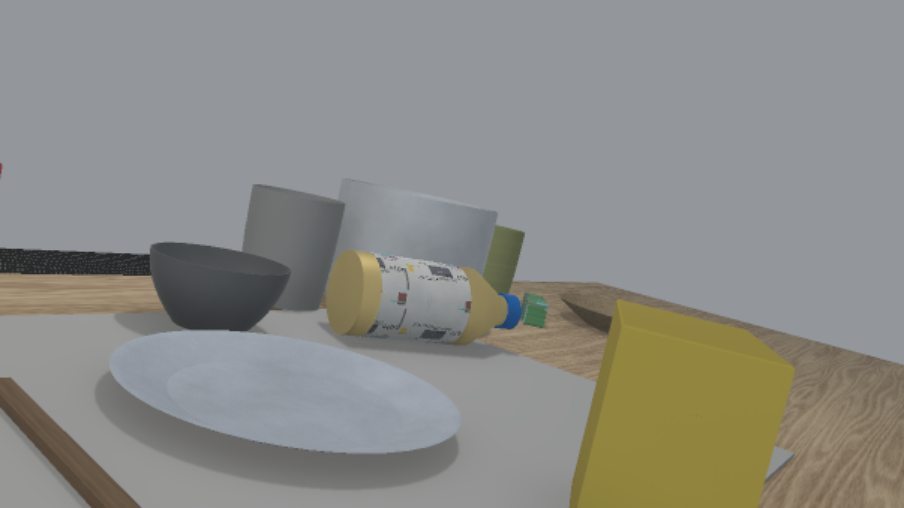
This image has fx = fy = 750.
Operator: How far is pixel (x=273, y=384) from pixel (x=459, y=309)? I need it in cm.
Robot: 20.8 centimeters.
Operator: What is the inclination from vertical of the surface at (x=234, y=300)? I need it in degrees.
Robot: 21 degrees.
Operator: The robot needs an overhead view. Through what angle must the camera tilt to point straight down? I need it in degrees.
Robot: 85 degrees.
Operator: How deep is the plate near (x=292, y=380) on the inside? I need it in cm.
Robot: 1.0 centimeters.
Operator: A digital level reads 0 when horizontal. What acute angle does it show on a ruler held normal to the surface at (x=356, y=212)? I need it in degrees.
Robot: 1 degree.
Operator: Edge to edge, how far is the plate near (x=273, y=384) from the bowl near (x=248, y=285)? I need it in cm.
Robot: 2.2 centimeters.
